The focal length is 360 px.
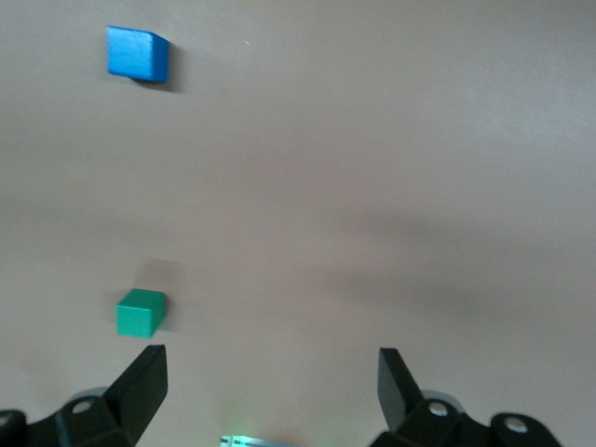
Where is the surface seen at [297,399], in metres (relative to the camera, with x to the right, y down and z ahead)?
(-0.005, 0.289, 0.592)

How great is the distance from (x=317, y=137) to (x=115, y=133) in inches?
10.30

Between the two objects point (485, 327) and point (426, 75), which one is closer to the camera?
point (426, 75)

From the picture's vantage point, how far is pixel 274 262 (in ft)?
1.700

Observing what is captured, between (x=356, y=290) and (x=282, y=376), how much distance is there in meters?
0.191

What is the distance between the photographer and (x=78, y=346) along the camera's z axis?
56.5cm

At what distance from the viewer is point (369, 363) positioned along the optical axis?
0.569 m

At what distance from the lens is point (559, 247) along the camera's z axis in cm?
50.7

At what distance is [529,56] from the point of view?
0.434 m

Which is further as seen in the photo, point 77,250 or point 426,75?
point 77,250

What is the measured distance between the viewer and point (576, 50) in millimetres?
431

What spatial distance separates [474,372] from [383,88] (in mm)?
459

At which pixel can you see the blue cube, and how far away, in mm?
(136, 54), 393 mm

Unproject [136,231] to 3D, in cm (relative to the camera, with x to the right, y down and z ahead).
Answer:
(-23.1, 0.9, 50.6)

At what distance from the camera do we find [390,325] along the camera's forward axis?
54.7 cm

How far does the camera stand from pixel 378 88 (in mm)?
446

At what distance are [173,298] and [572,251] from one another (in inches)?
22.93
